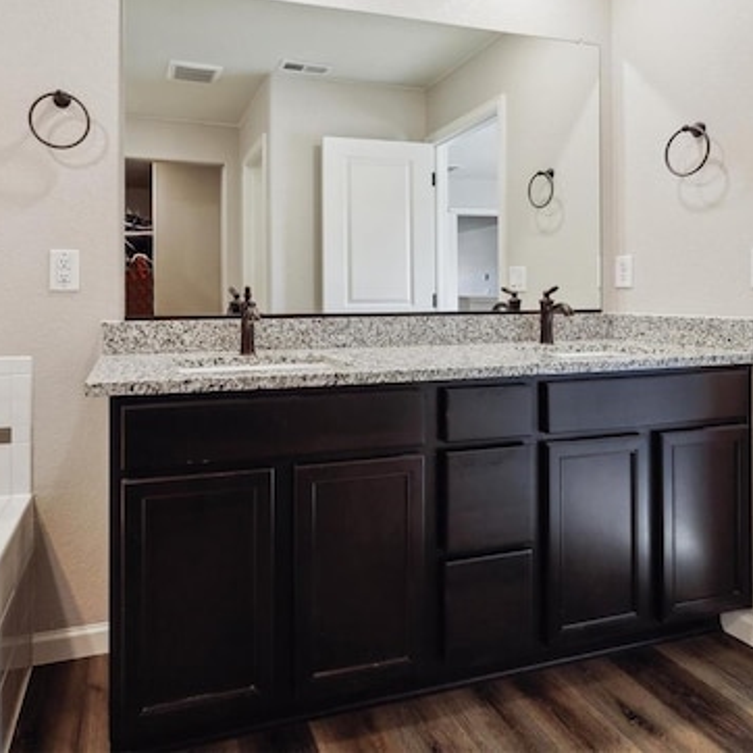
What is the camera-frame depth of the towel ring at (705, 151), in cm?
217.0
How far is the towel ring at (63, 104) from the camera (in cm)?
192.1
